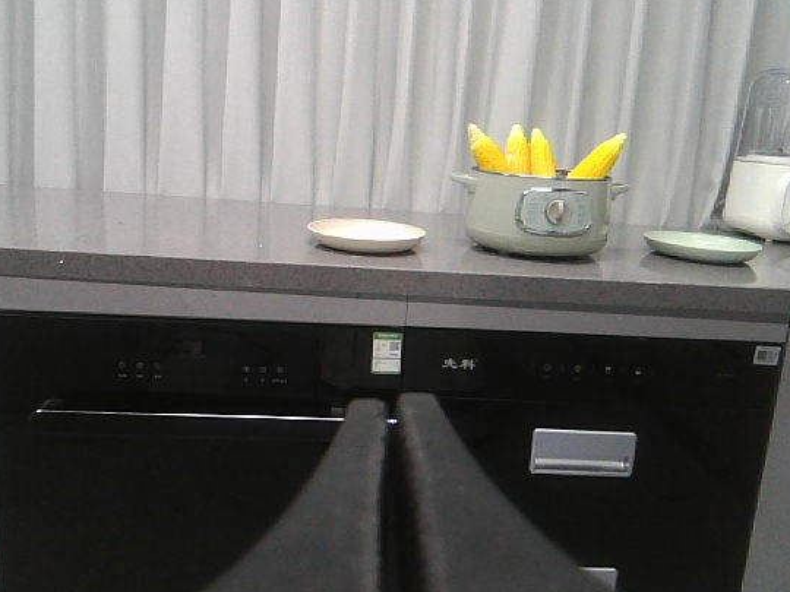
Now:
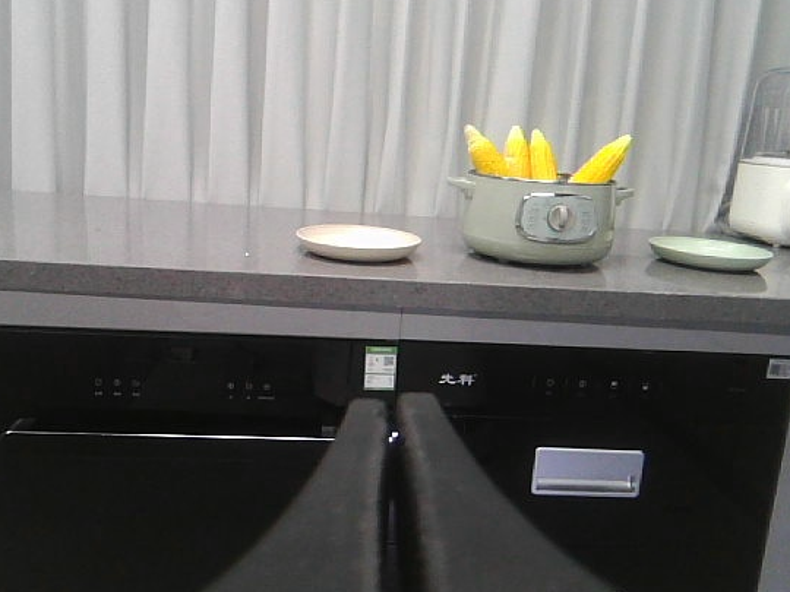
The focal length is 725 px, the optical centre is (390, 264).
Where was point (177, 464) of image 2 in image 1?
[195, 442]
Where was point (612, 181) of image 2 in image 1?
[607, 177]
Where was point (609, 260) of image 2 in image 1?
[605, 253]
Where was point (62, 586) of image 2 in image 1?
[86, 558]
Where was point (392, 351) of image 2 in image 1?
[398, 337]
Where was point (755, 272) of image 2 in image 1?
[745, 264]
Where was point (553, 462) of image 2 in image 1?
[550, 443]
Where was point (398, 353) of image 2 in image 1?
[403, 338]
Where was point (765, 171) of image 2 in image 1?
[758, 169]
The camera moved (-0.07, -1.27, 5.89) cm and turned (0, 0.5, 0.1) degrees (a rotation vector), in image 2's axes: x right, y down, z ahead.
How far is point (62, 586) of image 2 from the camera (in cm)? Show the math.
Match in image 1: (86, 558)
Lens distortion: small
Corrected for the turn = (86, 558) rotated by (0, -0.5, -0.1) degrees = (79, 560)
Parallax in y = 560 - 586 = -26 px
Pixels from centre = 560 - 264 = 296 px
Depth = (focal length * move down - pixels from centre * move ahead) / parallax = (725 * (-1.27) - 296 * 5.89) / (-26) = (-920.75 - 1743.44) / (-26) = -2664.19 / (-26) = 102.5 cm
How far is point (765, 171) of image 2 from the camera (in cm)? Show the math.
Match in image 1: (758, 169)
Lens distortion: small
Corrected for the turn = (758, 169) rotated by (0, -0.5, -0.1) degrees = (750, 169)
Parallax in x = 750 - 765 = -15 px
Pixels from centre = 750 - 390 = 360 px
Depth = (focal length * move right - pixels from centre * move ahead) / parallax = (725 * (-0.07) - 360 * 5.89) / (-15) = (-50.75 - 2120.4) / (-15) = -2171.15 / (-15) = 144.7 cm
